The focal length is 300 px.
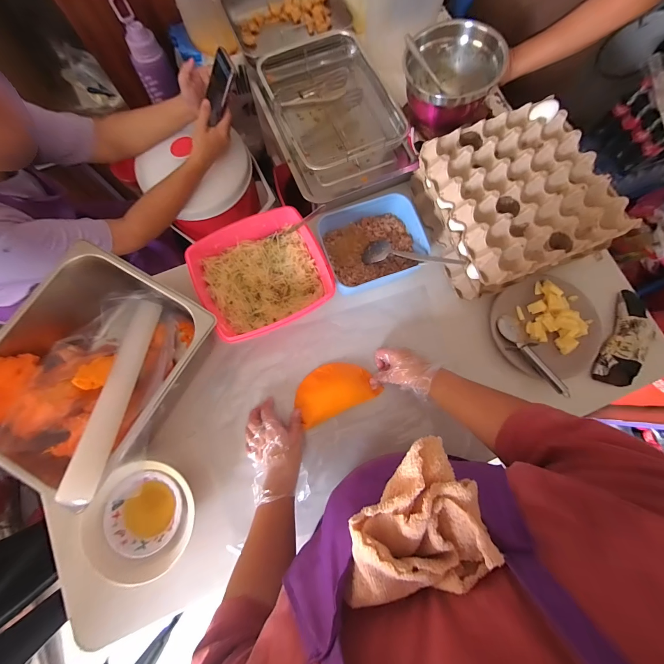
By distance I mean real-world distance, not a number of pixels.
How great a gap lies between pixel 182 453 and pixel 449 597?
1.724 feet

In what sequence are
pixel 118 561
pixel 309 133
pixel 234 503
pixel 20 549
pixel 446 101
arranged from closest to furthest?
pixel 118 561
pixel 446 101
pixel 234 503
pixel 309 133
pixel 20 549

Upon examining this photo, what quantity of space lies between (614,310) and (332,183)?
627mm

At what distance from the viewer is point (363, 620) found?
8.30 inches

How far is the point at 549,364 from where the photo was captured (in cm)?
57.4

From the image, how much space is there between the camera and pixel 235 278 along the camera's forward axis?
0.56 m

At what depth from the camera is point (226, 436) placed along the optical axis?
56.3 cm

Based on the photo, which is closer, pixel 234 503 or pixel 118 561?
pixel 118 561

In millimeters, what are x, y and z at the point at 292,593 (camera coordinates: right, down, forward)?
(-34, 221, 256)

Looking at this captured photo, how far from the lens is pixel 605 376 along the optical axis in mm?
580

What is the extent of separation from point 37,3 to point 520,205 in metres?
1.41

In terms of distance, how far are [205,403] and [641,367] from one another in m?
0.85

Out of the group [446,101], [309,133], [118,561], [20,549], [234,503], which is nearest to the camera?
[118,561]

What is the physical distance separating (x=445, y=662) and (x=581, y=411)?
0.54m

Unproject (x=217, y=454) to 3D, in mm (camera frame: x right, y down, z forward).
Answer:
(-210, 224, 554)

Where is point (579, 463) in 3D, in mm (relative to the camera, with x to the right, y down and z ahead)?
(259, 137, 316)

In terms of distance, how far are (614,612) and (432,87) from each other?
777 millimetres

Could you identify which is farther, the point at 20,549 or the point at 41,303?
the point at 20,549

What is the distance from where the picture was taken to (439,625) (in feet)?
0.62

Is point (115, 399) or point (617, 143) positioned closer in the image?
point (115, 399)

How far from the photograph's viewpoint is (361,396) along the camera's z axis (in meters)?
0.57

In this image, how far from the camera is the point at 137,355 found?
1.732ft

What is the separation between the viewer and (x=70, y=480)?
39.4 centimetres
